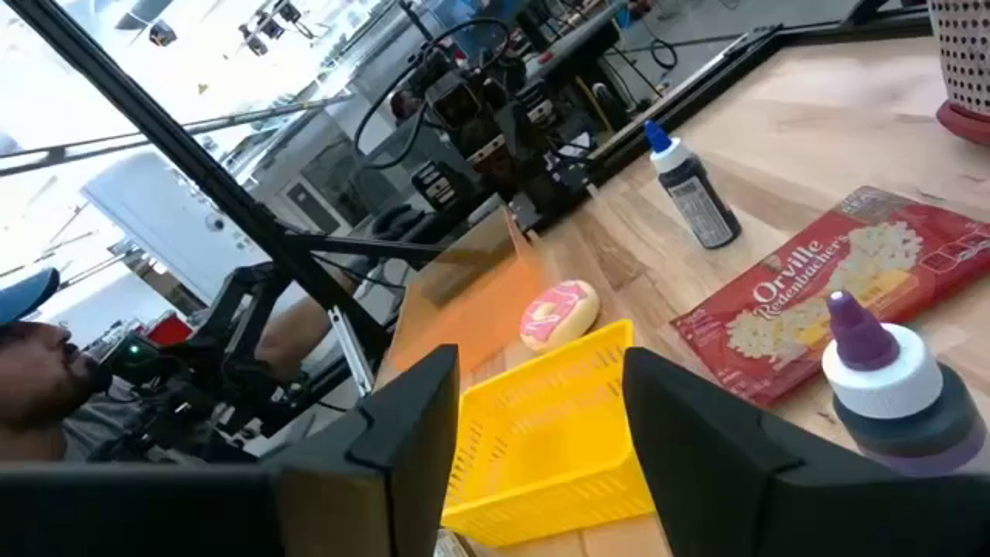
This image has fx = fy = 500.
Would you say the bottle near (713, 223) is left or right of the gripper? right
Side offset from my fingertips to the red snack packet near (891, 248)? (Unit: inches) 8.4 right
The donut, left or right of the fingertips, and how much? (Unit: inches) 1.9 right
Is the yellow basket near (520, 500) positioned less than 20 inches from the arm's fingertips? (Y/N) Y
